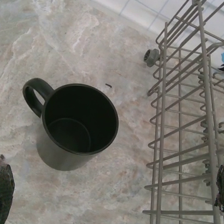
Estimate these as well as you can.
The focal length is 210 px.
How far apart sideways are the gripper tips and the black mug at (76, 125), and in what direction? Left 57 mm.
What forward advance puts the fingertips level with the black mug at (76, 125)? 192 mm.
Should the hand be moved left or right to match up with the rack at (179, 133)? Right.
